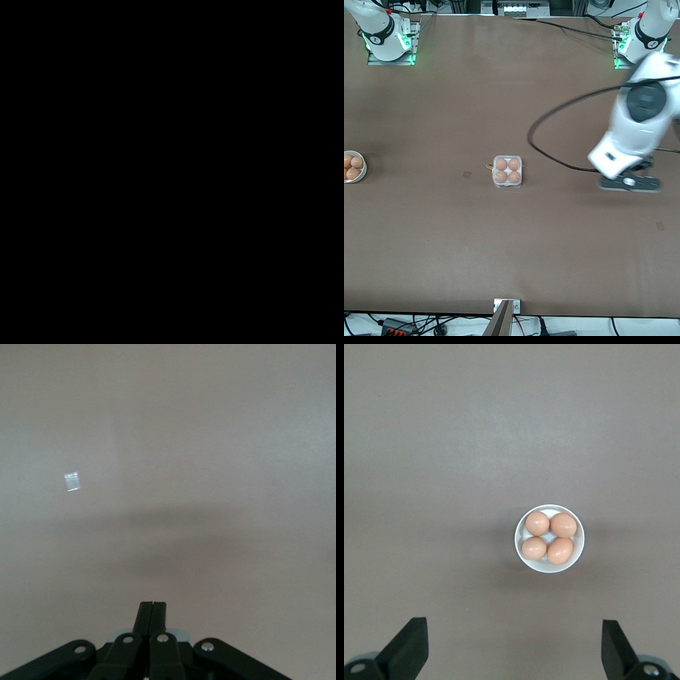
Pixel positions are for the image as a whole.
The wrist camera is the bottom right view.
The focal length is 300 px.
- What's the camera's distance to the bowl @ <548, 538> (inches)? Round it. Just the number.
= 21
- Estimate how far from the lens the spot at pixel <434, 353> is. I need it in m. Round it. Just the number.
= 0.53
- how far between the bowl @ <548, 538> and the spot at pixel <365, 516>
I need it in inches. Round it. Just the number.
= 13
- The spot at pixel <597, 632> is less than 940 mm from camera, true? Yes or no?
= Yes
